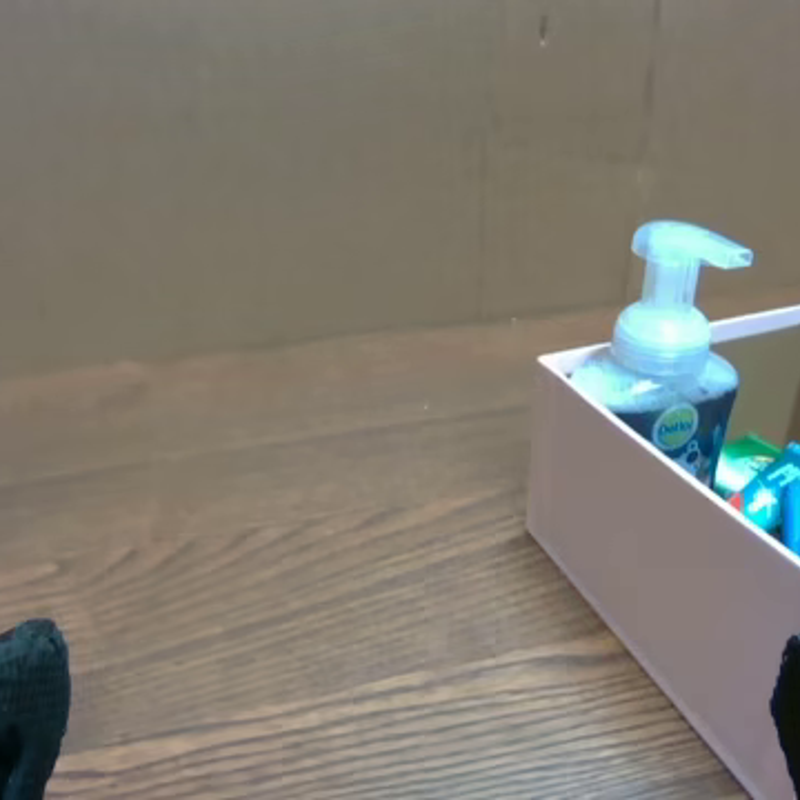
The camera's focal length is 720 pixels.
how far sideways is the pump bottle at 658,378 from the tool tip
I'd say 10.1 cm to the right.

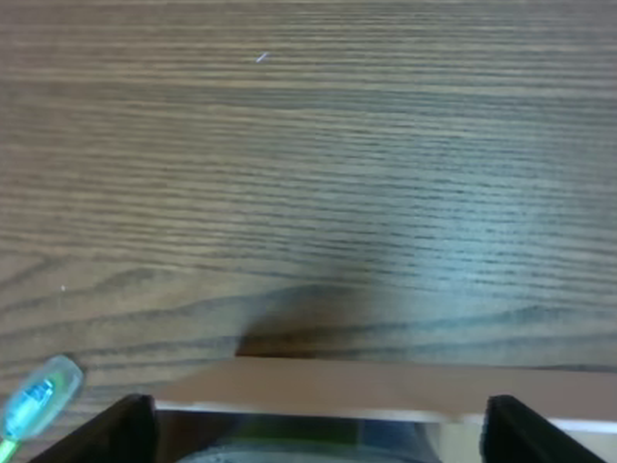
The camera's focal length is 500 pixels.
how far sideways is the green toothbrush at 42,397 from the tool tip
I'd say 11.9 cm to the left.

